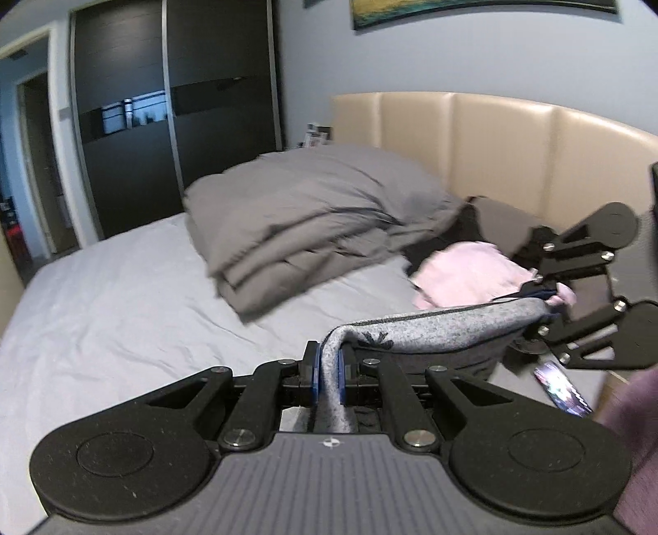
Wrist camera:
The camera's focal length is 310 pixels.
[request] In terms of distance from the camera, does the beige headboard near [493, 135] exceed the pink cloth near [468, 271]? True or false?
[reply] true
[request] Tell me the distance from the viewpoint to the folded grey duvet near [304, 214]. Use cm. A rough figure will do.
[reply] 84 cm
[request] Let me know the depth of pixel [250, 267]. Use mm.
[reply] 738 mm
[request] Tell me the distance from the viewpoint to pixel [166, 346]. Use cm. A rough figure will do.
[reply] 62 cm
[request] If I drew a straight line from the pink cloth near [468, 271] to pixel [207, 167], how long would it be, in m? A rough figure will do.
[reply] 2.24 m
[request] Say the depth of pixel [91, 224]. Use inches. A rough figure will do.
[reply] 72 in
